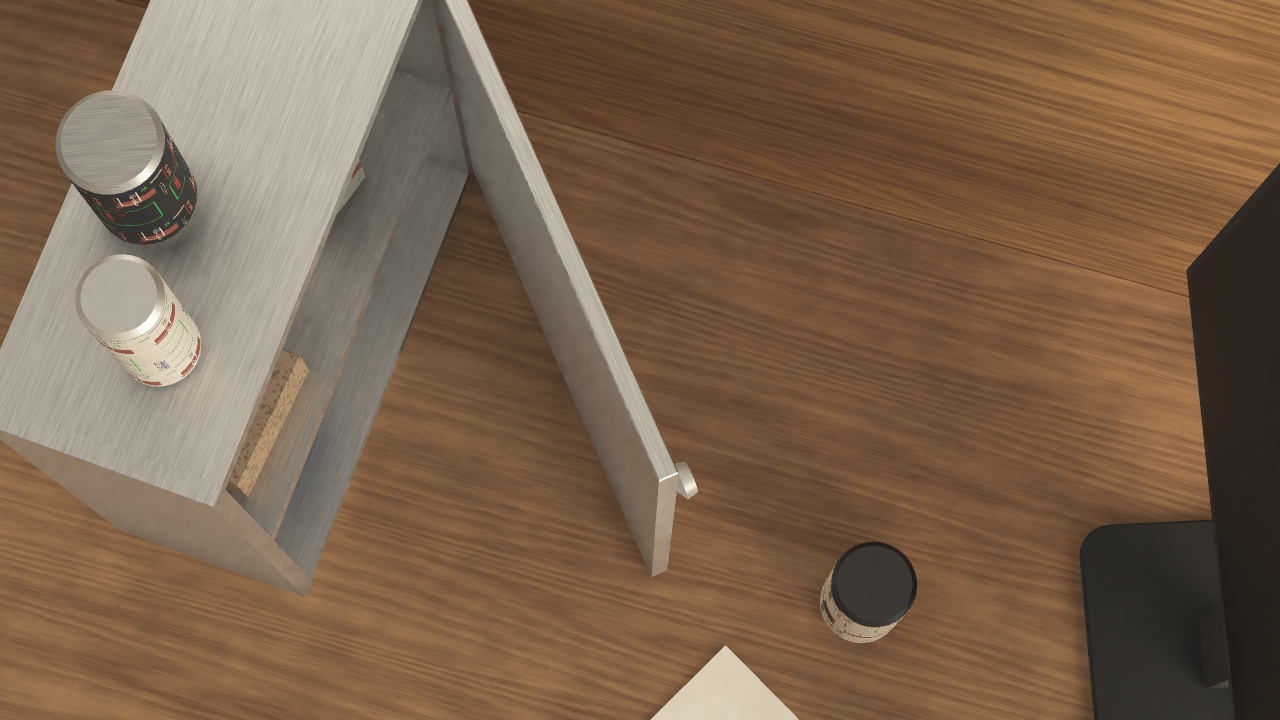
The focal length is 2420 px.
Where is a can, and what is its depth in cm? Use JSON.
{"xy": [126, 167], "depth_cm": 145.6}
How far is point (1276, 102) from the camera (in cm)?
192.0
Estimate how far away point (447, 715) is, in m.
1.954
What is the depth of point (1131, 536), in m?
1.980
